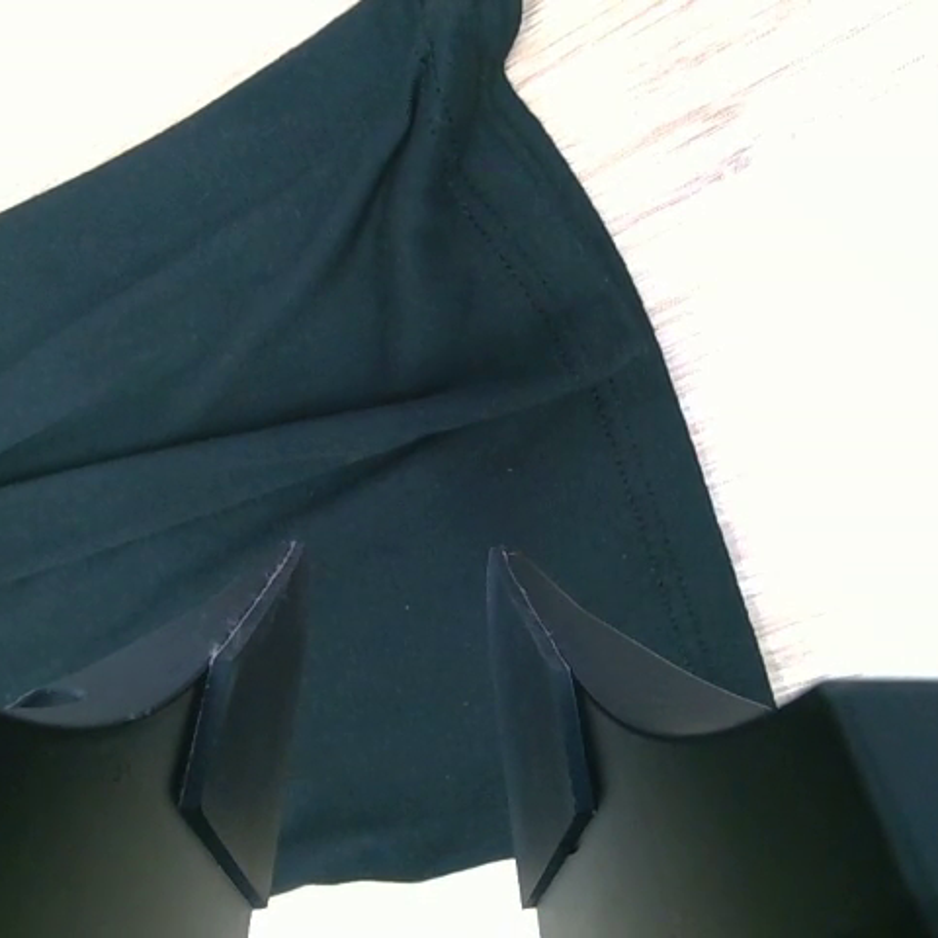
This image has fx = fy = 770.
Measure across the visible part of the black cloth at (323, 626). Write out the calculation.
Actual span ≈ 26.7 cm
Opposite edges: (64, 184), (464, 865)
Span in the image = √((464 − 64)² + (865 − 184)²) = 790 px
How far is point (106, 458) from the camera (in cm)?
26.7
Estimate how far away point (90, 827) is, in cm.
5.6
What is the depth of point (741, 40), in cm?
19.2
